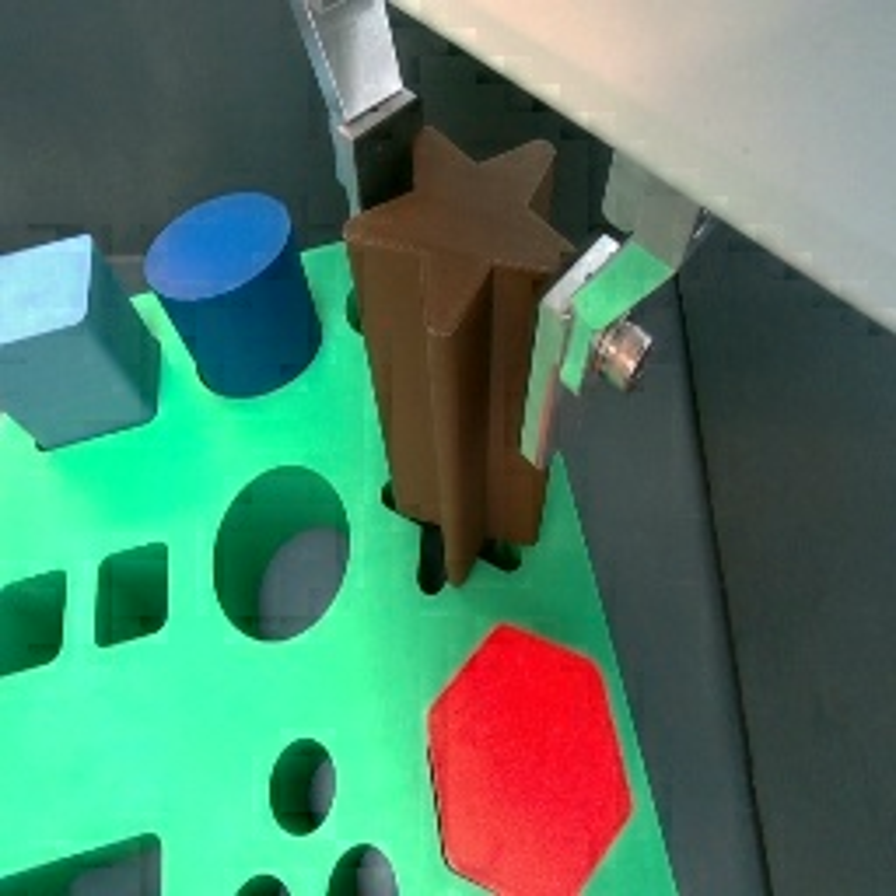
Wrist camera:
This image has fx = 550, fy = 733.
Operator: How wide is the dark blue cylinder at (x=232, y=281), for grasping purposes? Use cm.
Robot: 4.8 cm.
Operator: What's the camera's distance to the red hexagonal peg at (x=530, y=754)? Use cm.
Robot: 13.1 cm.
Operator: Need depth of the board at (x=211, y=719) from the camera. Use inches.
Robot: 7.4 in.
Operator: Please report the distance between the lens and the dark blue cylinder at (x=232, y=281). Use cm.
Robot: 18.9 cm.
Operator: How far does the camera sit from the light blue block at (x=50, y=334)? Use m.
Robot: 0.187 m.
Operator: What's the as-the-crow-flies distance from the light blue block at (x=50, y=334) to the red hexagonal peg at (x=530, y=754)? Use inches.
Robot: 7.3 in.
